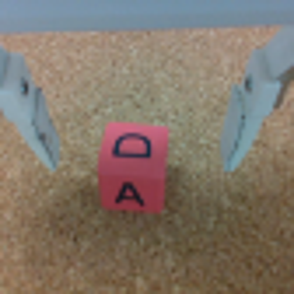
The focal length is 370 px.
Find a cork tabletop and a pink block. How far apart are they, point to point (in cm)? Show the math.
Cork tabletop: pixel (159, 253), depth: about 19.4 cm
Pink block: pixel (138, 169), depth: about 17.8 cm
Gap across the image: about 4.6 cm
Depth gap = 19.4 - 17.8 = 1.6 cm
Total distance = sqrt(gap across the image^2 + depth gap^2) = sqrt(4.6^2 + 1.6^2) = 4.9 cm
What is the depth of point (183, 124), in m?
0.25
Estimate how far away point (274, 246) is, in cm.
19.9
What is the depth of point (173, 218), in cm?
20.7
